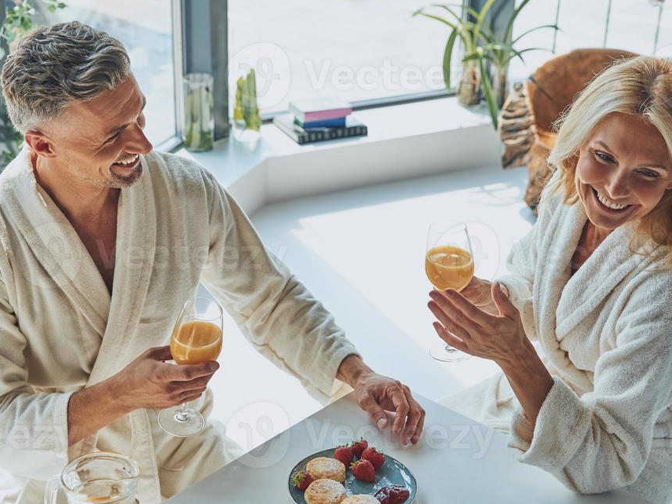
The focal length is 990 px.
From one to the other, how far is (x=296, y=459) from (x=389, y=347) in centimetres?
189

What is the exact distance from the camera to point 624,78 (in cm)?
183

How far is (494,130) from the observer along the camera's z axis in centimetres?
512

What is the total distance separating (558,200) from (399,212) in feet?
8.00

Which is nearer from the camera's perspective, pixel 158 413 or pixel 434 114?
pixel 158 413

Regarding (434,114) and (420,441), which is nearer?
(420,441)

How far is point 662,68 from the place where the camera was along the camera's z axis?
71.9 inches

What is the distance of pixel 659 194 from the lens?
5.99 ft

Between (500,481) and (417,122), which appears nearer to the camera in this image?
(500,481)

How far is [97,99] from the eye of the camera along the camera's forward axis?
5.52 ft

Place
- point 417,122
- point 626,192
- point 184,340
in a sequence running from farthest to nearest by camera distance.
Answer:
point 417,122, point 626,192, point 184,340

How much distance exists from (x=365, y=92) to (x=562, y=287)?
10.9 feet

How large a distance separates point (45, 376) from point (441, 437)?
735 mm

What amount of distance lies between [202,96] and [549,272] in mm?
2512

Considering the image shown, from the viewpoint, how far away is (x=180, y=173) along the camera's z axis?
6.42 feet

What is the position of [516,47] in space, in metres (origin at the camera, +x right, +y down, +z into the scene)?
(0.99, -1.12, 5.51)

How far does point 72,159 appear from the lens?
1736 mm

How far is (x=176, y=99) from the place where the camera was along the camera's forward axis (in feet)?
14.5

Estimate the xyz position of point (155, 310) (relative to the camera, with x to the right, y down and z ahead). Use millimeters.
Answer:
(-351, 114, 1924)

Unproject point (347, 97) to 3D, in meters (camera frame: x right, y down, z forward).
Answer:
(0.06, -0.80, 5.20)

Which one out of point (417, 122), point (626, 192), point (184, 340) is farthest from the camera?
point (417, 122)

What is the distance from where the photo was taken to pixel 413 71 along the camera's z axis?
5.32 m

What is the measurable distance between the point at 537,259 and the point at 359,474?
78 cm
